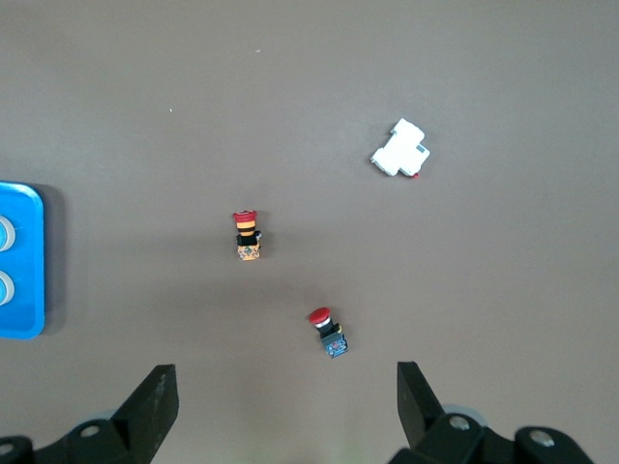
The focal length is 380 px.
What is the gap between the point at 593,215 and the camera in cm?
60.2

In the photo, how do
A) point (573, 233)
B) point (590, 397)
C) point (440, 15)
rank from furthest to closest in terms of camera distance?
point (590, 397), point (573, 233), point (440, 15)

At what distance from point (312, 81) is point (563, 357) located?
62.9 centimetres

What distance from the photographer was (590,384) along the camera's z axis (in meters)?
0.647

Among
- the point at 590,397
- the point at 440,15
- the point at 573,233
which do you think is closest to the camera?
the point at 440,15

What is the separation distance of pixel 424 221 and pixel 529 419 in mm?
409

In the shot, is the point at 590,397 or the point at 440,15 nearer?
the point at 440,15

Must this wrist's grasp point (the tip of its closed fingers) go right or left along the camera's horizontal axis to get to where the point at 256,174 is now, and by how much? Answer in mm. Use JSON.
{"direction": "left", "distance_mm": 78}

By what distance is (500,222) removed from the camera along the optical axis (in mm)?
608

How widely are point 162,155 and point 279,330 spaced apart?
0.351 meters

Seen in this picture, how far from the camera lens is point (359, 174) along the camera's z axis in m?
0.603

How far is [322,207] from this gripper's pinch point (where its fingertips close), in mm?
462

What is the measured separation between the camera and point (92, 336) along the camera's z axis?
65.9 cm

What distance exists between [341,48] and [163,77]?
0.284 meters

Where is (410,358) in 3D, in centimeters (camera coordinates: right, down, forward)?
(17.2, 21.7, 64.9)

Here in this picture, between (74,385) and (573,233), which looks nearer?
(573,233)

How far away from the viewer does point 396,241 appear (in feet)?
2.026

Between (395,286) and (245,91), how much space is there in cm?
40.0

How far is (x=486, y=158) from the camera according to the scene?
0.593 meters

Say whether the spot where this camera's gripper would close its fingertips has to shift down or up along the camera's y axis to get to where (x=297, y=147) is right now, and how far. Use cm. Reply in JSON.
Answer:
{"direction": "up", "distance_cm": 19.8}

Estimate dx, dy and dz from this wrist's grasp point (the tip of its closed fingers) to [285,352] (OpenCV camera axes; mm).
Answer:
(-34, 148, 489)

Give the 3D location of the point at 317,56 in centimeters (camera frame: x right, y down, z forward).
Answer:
(0.9, -27.5, 57.8)

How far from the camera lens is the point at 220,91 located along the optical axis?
59.0cm

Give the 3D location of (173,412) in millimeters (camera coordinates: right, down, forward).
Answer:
(-54, 70, 145)

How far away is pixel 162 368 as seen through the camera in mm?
141

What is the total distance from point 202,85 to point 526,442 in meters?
0.616

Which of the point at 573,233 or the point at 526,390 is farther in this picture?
the point at 526,390
